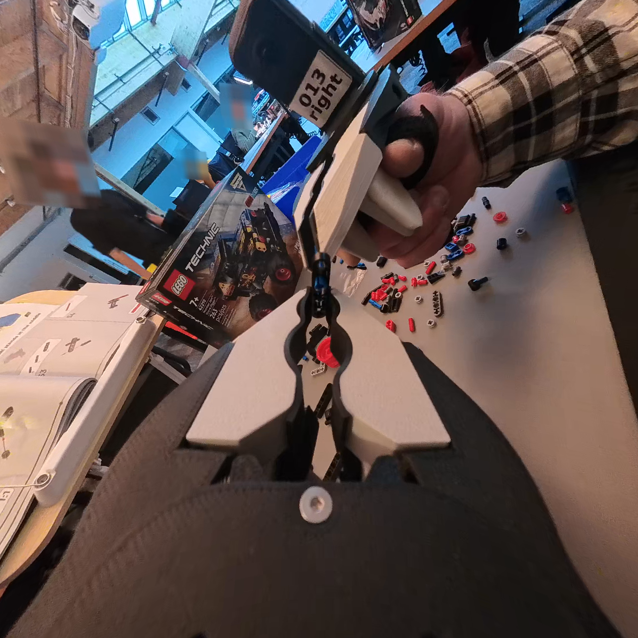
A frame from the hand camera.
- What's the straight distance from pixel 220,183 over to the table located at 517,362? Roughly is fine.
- 472 mm
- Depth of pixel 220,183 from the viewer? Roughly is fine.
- 444 mm
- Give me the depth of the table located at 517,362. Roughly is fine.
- 193 mm
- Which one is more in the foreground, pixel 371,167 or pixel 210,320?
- Pixel 371,167
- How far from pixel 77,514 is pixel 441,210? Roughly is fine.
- 3199 mm
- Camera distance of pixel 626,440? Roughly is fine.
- 141 mm
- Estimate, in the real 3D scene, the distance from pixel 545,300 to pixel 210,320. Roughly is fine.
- 353 mm
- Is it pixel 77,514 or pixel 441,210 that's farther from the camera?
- Pixel 77,514
